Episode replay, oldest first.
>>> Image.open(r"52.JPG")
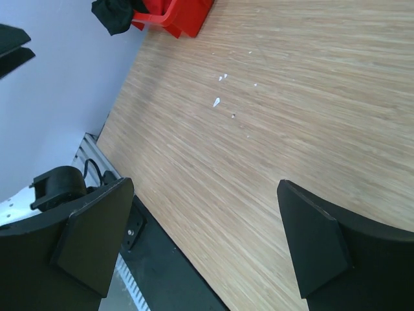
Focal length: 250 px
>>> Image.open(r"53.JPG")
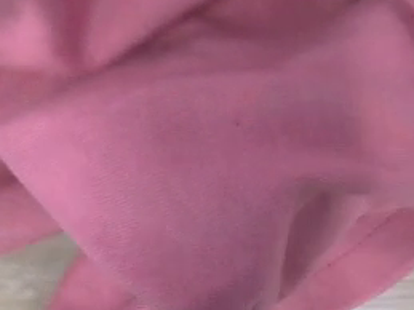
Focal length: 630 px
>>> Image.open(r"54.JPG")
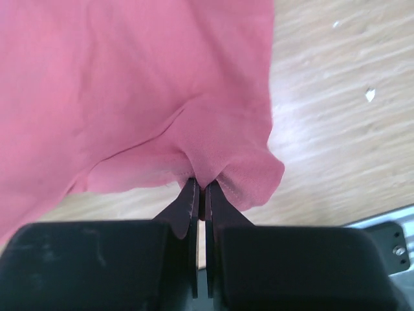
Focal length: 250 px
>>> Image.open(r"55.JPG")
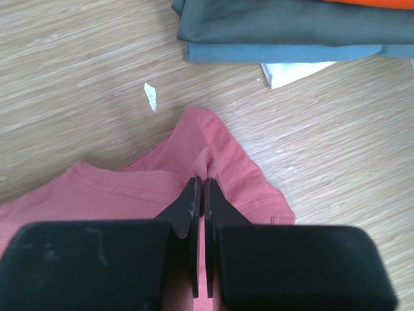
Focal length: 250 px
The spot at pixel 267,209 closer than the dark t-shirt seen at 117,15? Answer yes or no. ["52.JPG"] Yes.
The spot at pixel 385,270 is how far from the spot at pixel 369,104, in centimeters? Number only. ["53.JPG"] 6.0
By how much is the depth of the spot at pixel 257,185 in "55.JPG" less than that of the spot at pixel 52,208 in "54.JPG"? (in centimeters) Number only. 5.1
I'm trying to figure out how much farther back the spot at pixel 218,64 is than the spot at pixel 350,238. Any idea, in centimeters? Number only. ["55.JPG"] 23.7
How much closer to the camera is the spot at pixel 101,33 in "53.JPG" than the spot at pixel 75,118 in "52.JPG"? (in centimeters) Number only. 53.7
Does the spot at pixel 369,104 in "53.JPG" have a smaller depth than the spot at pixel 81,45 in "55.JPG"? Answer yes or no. Yes.
